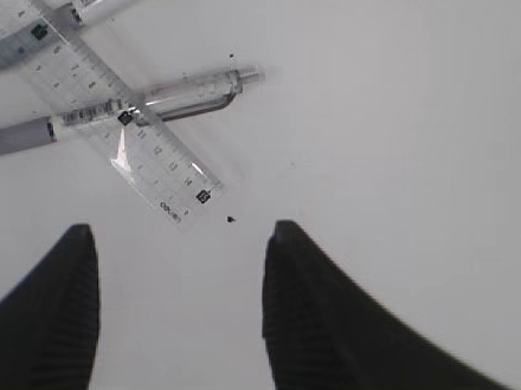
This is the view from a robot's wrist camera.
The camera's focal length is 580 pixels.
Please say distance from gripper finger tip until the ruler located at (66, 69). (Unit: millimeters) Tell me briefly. Around 139mm to the ruler located at (66, 69).
